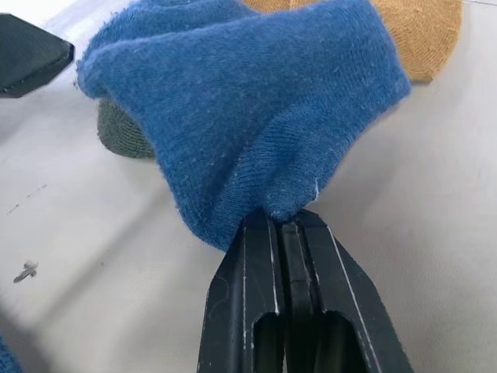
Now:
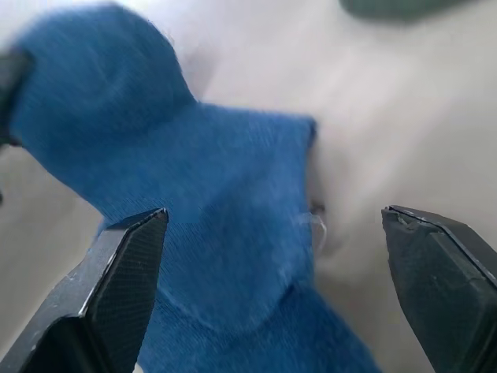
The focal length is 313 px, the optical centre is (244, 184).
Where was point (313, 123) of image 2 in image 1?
moved
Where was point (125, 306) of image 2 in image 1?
on the gripper
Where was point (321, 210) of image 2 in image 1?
moved
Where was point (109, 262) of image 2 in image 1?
on the gripper
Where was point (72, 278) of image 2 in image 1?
on the gripper
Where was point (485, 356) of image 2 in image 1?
on the gripper
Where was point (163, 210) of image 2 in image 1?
on the gripper
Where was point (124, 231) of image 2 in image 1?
on the gripper
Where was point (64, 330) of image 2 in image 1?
on the gripper
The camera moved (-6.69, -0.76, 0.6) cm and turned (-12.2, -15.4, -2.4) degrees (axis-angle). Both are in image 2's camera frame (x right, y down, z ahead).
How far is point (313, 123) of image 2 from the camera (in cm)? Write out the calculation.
Match in image 1: it moved, so can't triangulate
Estimated depth ≈ 14.1 cm
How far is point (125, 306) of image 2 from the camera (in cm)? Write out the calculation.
Match in image 1: it moves with the camera, so can't triangulate
Estimated depth ≈ 6.8 cm
